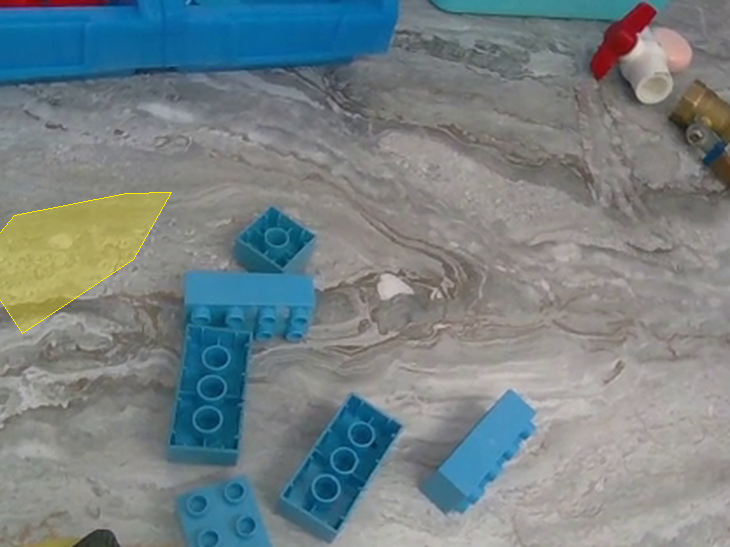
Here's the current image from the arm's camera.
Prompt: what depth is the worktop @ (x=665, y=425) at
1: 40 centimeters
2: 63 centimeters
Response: 1

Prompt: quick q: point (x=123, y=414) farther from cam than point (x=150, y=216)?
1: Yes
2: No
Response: 2

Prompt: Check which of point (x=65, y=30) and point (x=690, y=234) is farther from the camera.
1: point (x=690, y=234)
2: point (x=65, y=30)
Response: 1

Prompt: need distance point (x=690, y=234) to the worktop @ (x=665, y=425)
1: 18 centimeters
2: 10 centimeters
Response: 1

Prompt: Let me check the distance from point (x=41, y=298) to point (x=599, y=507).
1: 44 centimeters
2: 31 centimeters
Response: 2

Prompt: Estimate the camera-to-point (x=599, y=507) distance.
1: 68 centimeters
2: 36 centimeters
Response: 2

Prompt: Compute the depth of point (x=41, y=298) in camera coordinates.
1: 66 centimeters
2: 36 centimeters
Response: 2

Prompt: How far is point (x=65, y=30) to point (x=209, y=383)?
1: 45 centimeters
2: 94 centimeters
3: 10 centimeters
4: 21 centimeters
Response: 4

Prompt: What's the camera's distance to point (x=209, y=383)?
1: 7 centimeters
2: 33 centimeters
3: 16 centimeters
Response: 2

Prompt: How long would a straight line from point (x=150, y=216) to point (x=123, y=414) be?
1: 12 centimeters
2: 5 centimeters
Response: 1

